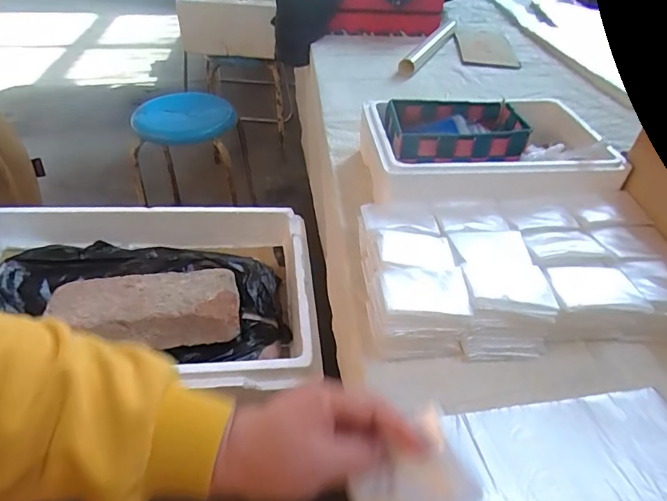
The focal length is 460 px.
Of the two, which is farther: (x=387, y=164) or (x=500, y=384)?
(x=387, y=164)

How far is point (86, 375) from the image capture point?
300mm

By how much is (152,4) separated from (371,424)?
108.57 inches

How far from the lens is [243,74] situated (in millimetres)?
1933

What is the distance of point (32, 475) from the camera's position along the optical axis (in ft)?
0.93

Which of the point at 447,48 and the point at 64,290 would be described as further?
the point at 447,48

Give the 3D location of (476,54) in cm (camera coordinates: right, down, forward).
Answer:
(32.7, -44.7, 105.3)

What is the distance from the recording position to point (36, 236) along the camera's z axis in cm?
71.0

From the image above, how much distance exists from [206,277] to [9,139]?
452mm

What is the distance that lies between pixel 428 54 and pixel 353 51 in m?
0.17

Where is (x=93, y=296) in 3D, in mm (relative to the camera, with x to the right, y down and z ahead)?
(-304, 58, 585)

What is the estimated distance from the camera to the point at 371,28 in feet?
3.74

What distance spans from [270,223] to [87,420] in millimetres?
496

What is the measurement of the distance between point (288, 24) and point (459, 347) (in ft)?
3.13

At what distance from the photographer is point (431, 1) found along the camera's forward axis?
3.599 ft

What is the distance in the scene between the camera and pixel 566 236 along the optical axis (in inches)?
21.06

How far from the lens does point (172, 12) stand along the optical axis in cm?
243.2

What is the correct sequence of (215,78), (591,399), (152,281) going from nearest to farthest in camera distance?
(591,399) → (152,281) → (215,78)

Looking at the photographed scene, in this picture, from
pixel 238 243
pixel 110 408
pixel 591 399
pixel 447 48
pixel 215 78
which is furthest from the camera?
pixel 215 78

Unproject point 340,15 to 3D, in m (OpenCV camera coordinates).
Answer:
(0.016, -0.555, 1.090)

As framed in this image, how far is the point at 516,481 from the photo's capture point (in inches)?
14.83

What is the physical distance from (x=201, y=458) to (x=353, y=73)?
2.812 ft

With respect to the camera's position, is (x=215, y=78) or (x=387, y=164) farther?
(x=215, y=78)
